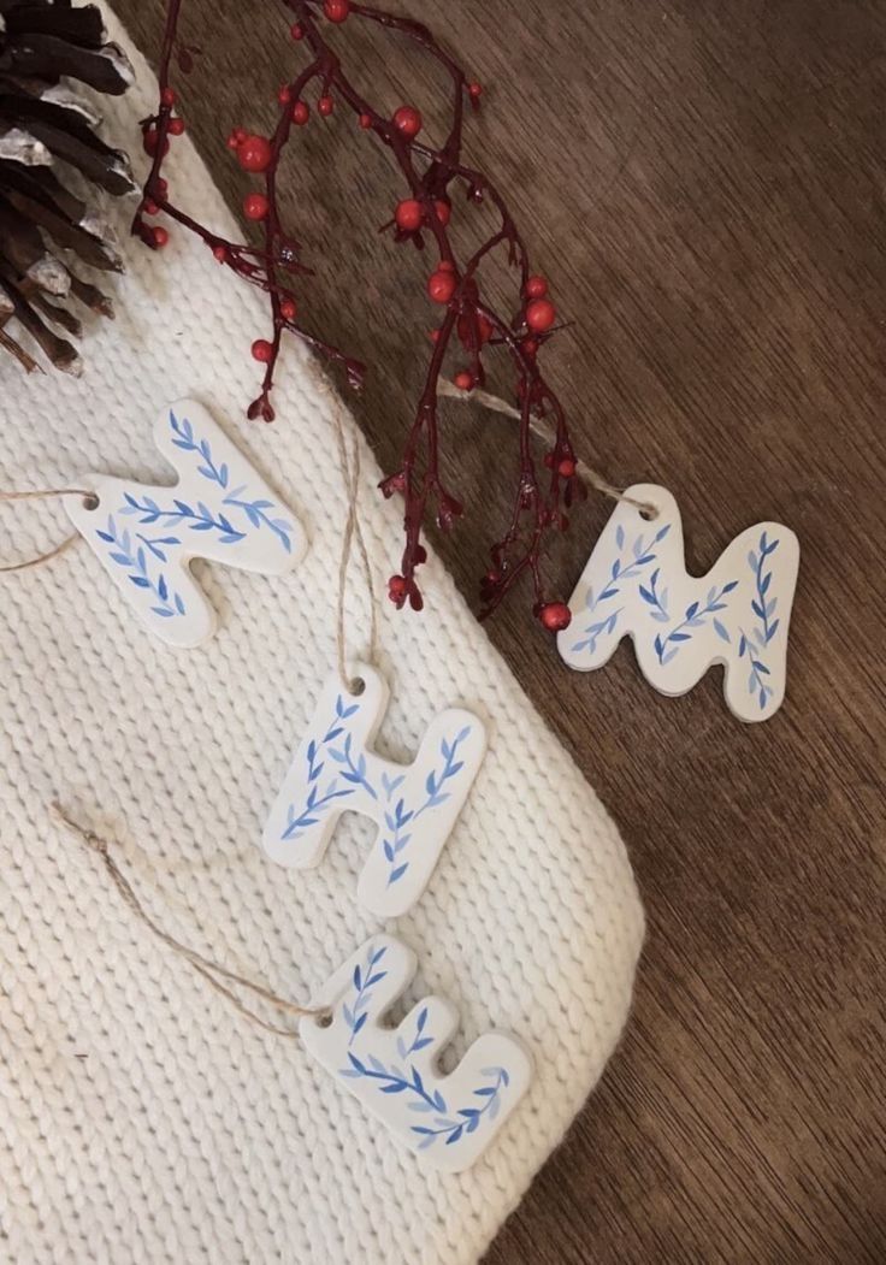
Prompt: Work out how far the twine loop at column 348, row 543 is from the ceramic letter ornament at column 188, row 526. I need it in metres. Round it.
Response: 0.04

Prompt: What is the Euclidean distance between the white ceramic tag at column 376, row 793 and the spot at pixel column 130, row 829? I need it in metres. Round it.
Response: 0.07

Prompt: Depth of the white ceramic tag at column 376, row 793 from the viewer? I need it in metres. Round it.
Response: 0.46

Prompt: Give me the depth of the twine loop at column 348, row 543. I need it in metres. Round it.
Response: 0.47

Prompt: Camera-to-ceramic letter ornament at column 188, row 526 range? I need it in metres. Round it.
Response: 0.47

Prompt: Could you tell me how far apart the spot at pixel column 101, row 719 and the spot at pixel column 228, row 1036 really are? I need it in metres. Round it.
Response: 0.09

Prompt: What's the distance from my viewpoint to the spot at pixel column 130, row 829? I need it in metres. Round it.
Response: 0.46

